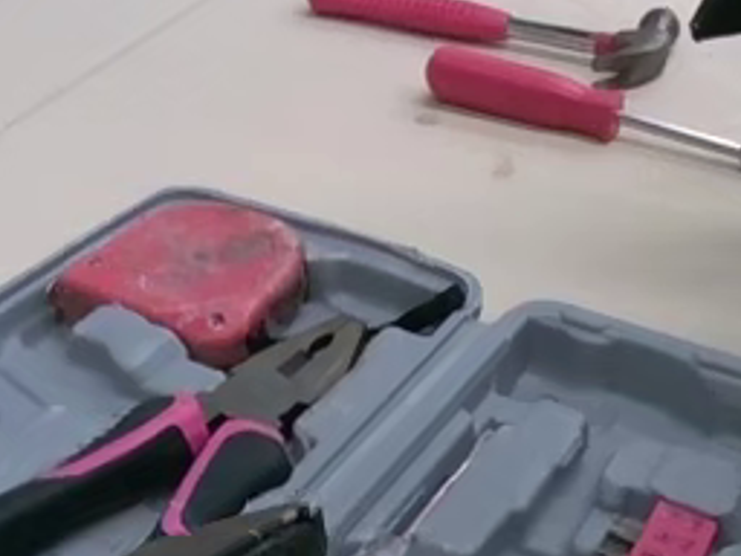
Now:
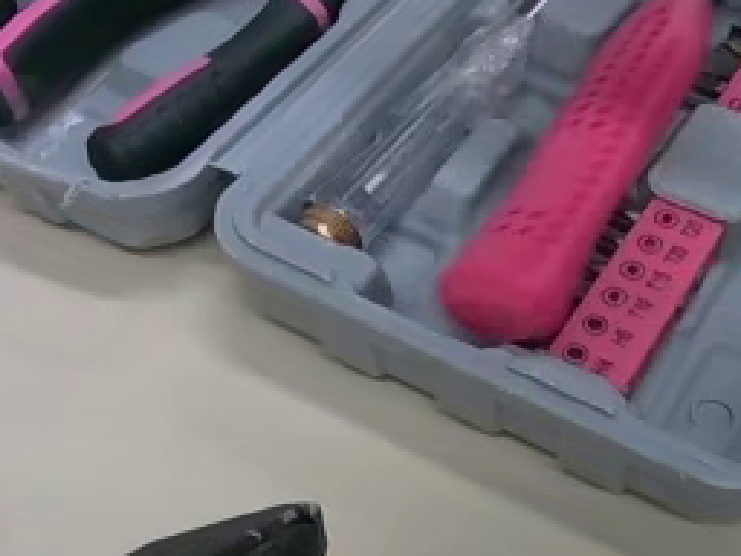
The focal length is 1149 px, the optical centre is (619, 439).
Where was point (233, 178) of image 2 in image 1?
out of view
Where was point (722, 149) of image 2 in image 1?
out of view
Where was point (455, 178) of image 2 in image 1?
out of view
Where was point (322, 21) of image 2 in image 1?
out of view
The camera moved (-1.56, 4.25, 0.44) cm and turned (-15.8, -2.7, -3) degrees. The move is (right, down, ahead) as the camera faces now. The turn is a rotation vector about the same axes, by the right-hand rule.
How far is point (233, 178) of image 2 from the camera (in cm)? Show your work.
In image 1: out of view, so can't triangulate
Estimated depth ≈ 22.1 cm
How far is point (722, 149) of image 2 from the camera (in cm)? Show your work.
In image 1: out of view, so can't triangulate
Estimated depth ≈ 23.6 cm
